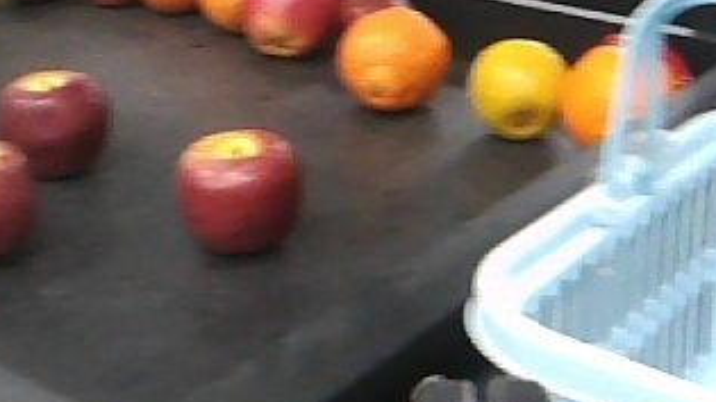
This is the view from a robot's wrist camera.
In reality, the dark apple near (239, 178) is eight centimetres wide.
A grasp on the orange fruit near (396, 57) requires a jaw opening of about nine centimetres.
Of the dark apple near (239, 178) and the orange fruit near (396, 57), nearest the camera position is the dark apple.
